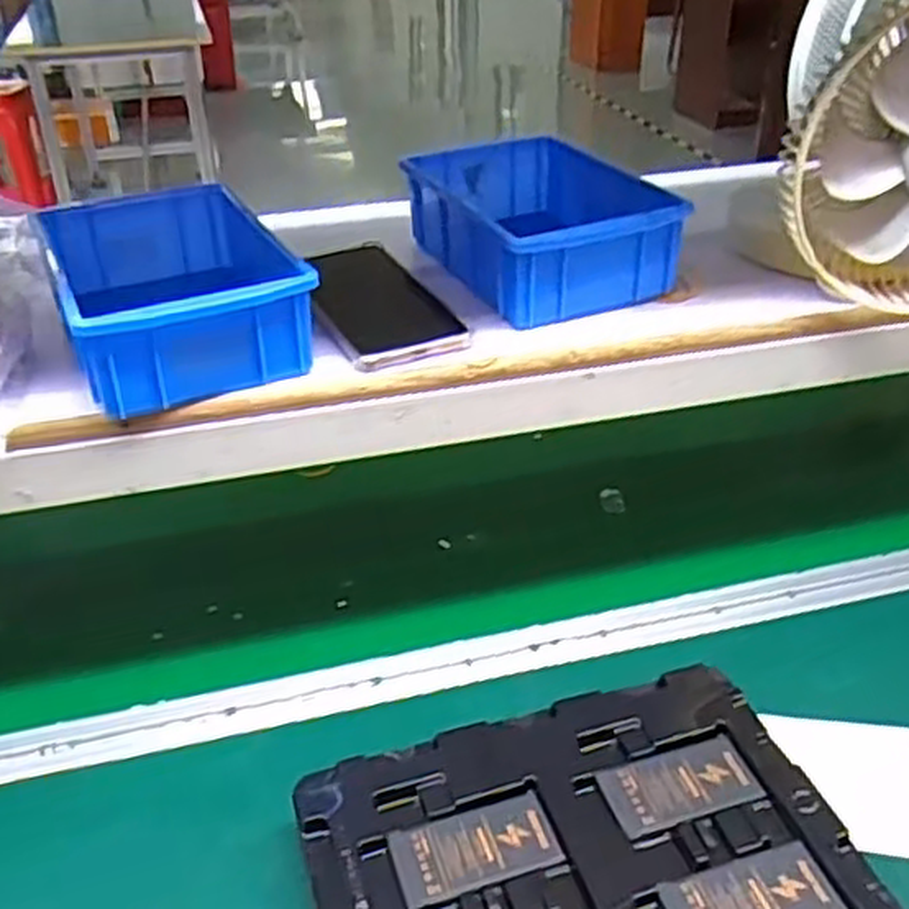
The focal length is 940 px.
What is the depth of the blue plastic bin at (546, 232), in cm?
67.3
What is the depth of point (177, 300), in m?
0.56
